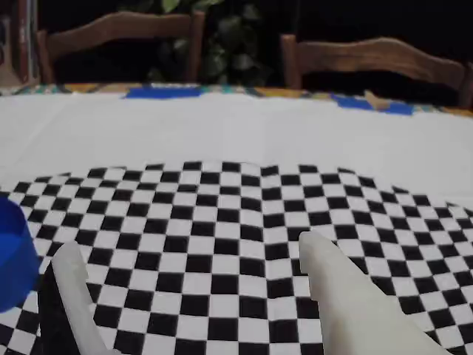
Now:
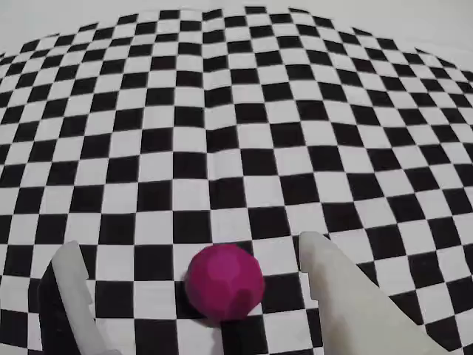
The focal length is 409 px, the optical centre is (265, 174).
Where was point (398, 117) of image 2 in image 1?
[426, 268]
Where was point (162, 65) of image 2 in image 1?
[226, 217]
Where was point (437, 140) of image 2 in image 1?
[457, 285]
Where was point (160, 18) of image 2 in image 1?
[223, 169]
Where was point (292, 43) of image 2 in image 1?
[339, 203]
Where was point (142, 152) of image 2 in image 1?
[211, 293]
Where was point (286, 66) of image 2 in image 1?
[334, 225]
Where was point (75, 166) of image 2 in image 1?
[151, 295]
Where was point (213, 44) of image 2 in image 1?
[271, 201]
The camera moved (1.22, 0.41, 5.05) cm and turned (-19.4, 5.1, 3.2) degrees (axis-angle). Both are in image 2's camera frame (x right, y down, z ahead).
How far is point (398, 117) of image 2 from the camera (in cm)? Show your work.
Same point in image 1: (426, 268)
Lens distortion: too large to triangulate
Depth by eye ≈ 27.4 cm
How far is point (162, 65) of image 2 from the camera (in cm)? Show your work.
Same point in image 1: (226, 217)
Lens distortion: too large to triangulate
Depth by eye ≈ 28.3 cm
